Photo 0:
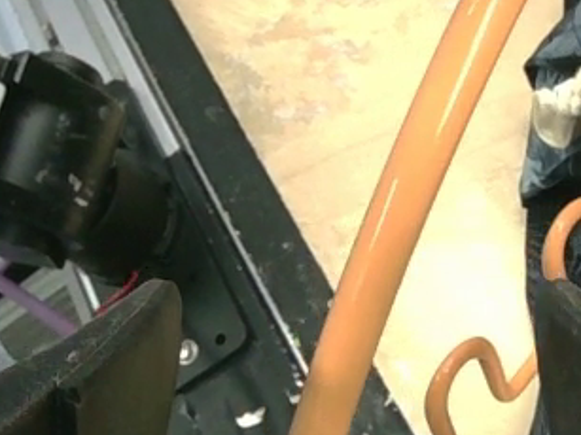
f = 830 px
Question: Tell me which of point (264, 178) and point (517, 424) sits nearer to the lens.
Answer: Point (517, 424).

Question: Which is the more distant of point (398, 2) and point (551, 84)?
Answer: Point (398, 2).

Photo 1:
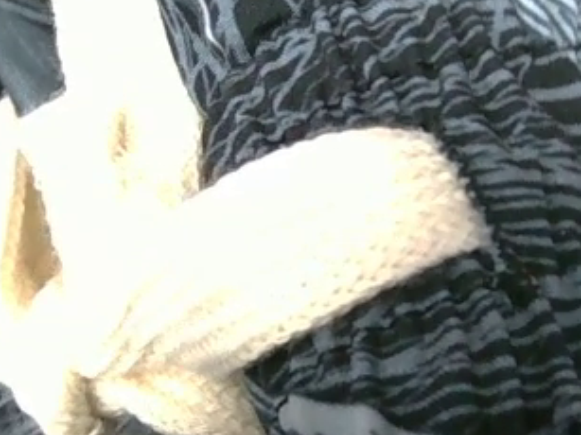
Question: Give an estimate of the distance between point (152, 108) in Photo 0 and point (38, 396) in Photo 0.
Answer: Approx. 43.7 centimetres.

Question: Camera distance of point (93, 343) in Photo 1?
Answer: Approx. 7.5 centimetres.

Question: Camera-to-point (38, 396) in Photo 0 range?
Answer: Approx. 9.3 centimetres.

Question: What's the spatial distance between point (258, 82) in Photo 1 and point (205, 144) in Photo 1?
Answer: Approx. 0.9 centimetres.

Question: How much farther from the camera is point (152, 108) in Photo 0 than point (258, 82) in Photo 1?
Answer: 43.2 centimetres.

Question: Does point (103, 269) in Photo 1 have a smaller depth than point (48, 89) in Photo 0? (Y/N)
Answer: Y.

